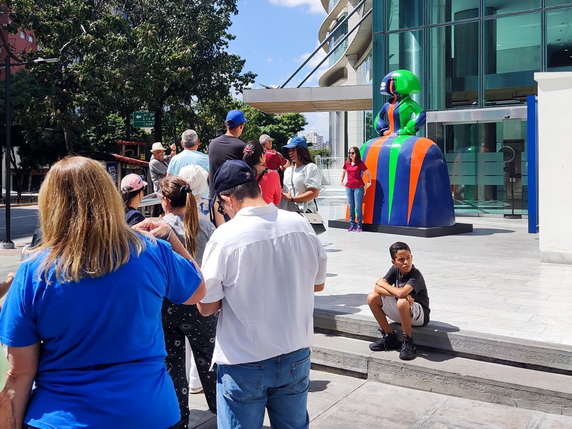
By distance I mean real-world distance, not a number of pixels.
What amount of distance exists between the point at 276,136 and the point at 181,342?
60.9 m

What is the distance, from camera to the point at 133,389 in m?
2.13

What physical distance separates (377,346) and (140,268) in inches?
133

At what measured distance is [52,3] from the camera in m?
21.9

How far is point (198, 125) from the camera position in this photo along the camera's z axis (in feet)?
93.6

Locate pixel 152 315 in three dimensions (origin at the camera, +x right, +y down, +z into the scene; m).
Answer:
(-0.48, 0.37, 2.26)

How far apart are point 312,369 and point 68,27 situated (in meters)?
19.4

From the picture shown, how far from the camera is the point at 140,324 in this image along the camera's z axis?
2197mm

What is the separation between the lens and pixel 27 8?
20.7 metres

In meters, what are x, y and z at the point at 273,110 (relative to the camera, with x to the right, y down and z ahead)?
(-0.49, -3.95, 23.80)

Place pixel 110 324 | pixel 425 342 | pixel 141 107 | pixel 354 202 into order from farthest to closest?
pixel 141 107
pixel 354 202
pixel 425 342
pixel 110 324

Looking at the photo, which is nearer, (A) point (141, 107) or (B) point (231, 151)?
(B) point (231, 151)

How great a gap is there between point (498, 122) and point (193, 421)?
641 inches

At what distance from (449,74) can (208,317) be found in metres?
17.2

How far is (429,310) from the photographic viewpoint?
5.34m

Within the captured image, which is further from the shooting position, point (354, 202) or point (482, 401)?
point (354, 202)

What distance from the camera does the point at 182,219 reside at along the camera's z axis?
4210mm

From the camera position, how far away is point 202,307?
2.84m

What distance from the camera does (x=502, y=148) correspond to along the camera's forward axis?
1835 centimetres

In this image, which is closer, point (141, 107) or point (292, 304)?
point (292, 304)

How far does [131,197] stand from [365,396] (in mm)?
2279

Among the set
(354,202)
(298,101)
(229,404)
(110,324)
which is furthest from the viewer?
(298,101)

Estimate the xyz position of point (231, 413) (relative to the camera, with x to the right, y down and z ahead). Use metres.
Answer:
(-0.24, 0.87, 2.75)
